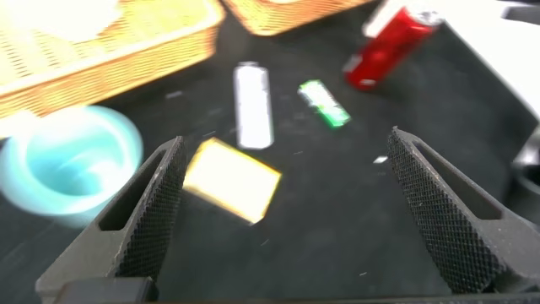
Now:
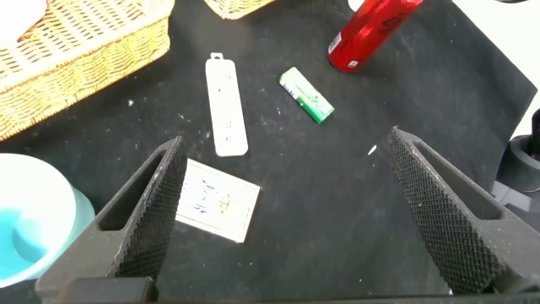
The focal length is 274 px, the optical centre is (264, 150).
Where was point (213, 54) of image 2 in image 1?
[247, 62]
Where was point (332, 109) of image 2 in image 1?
[346, 119]
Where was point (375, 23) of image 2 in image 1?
[389, 47]
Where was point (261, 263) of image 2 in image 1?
[274, 244]
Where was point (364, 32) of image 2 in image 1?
[378, 54]
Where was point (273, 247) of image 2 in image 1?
[285, 232]
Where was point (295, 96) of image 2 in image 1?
[314, 105]
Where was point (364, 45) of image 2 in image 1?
[377, 66]
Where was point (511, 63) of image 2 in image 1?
[519, 98]
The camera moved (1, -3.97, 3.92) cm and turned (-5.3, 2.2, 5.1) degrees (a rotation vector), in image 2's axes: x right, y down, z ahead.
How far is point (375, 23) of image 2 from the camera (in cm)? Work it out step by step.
Same point in image 1: (389, 47)
Lens distortion: small
With the camera's turn undone = (389, 47) rotated by (5.3, -2.2, -5.1) degrees = (370, 8)
Disparity in y = 8 - 23 = -15 px
Pixels from centre = 8 - 150 = -142 px
Depth = (focal length * move down - pixels from centre * move ahead) / disparity = (274 * (-3.97) - (-142) * 3.92) / (-15) = (-1087.78 - (-556.64)) / (-15) = -531.14 / (-15) = 35.4 cm
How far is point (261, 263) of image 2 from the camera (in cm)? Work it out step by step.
Same point in image 1: (274, 244)
Lens distortion: small
With the camera's turn undone = (274, 244) rotated by (5.3, -2.2, -5.1) degrees = (270, 216)
Disparity in y = 216 - 263 = -47 px
Pixels from centre = 216 - 150 = 66 px
Depth = (focal length * move down - pixels from centre * move ahead) / disparity = (274 * (-3.97) - 66 * 3.92) / (-47) = (-1087.78 - 258.72) / (-47) = -1346.5 / (-47) = 28.6 cm
